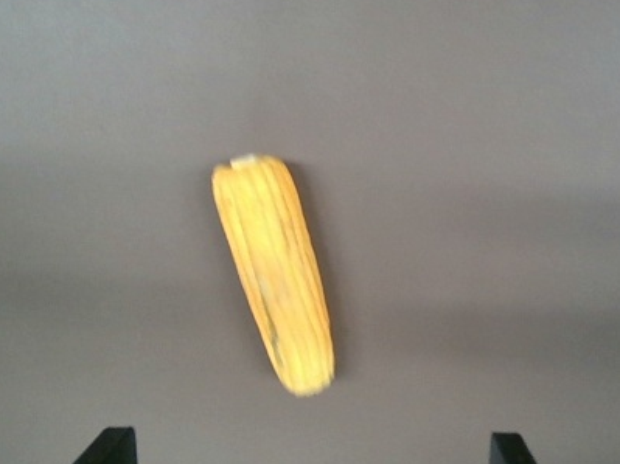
Input: Camera distance of the corn @ column 255, row 194?
A: 15.8 cm
B: 52.6 cm
C: 35.2 cm
D: 23.6 cm
Output: C
Input: I need the width of the corn @ column 255, row 194.
A: 4.6 cm
B: 7.6 cm
Output: A
Input: longest dimension the corn @ column 255, row 194
A: 58.9 cm
B: 15.6 cm
C: 114.3 cm
D: 30.3 cm
Output: B
